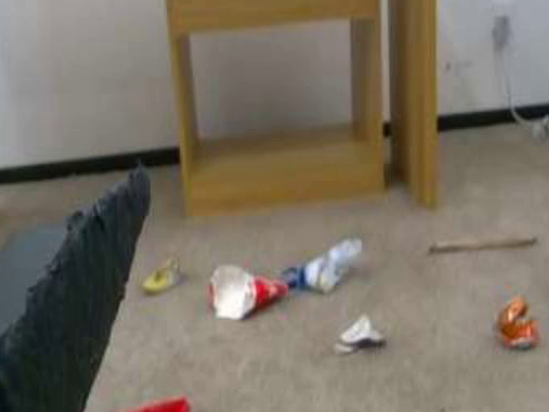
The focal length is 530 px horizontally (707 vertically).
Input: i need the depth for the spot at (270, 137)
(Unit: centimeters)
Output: 180.2 cm
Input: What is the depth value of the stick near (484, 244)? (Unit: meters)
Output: 1.178 m
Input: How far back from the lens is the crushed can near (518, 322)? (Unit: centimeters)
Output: 86.2 cm
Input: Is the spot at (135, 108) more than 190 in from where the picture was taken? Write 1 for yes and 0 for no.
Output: 0
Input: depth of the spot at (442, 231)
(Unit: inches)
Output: 50.1 in
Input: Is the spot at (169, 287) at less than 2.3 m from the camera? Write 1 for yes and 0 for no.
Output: 1
